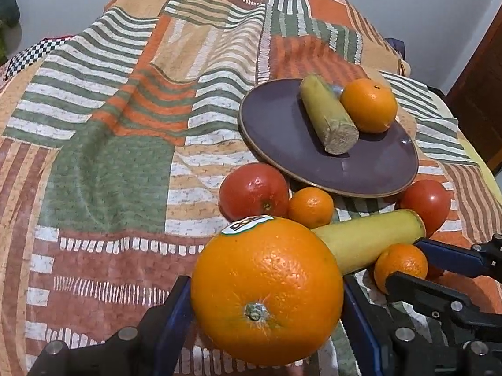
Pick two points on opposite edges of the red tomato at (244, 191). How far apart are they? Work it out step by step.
Actual size ≈ 4.5 cm
Endpoints: (219, 194), (288, 188)
Size in the image = sqrt((288 - 219)^2 + (194 - 188)^2) = 69 px
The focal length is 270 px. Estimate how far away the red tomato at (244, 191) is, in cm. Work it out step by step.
Depth = focal length * actual size / size in the image = 270 * 4.5 / 69 = 17.6 cm
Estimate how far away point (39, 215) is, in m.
0.15
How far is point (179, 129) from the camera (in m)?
0.24
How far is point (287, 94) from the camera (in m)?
0.29
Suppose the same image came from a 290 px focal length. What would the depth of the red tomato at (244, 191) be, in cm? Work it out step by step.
Depth = focal length * actual size / size in the image = 290 * 4.5 / 69 = 18.9 cm
